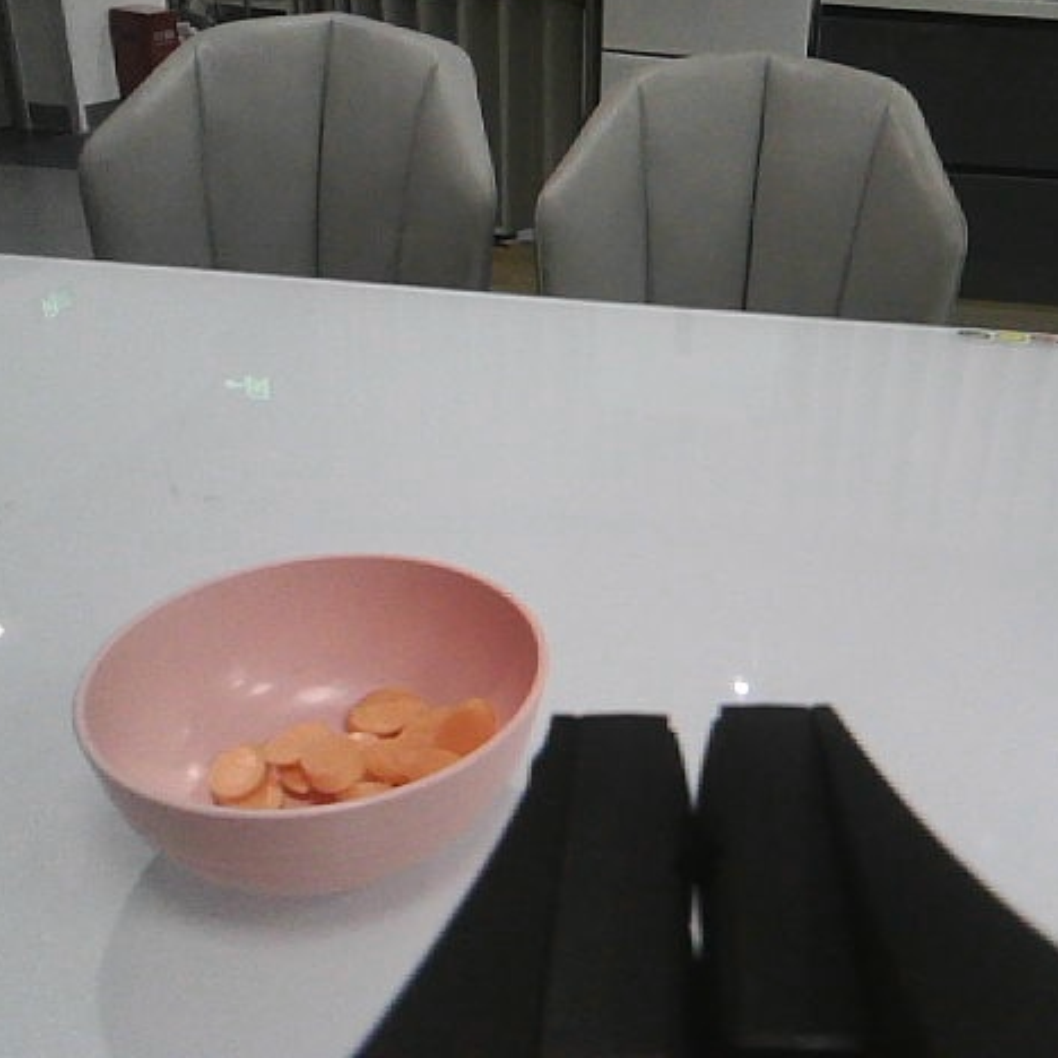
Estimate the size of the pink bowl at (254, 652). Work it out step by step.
True size ≈ 12.3 cm
Edges: (99, 779), (545, 668)
Size in the image = √((545 - 99)² + (779 - 668)²) = 460 px
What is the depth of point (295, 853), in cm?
28.7
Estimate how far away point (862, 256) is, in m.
1.27
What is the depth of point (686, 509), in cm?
57.6
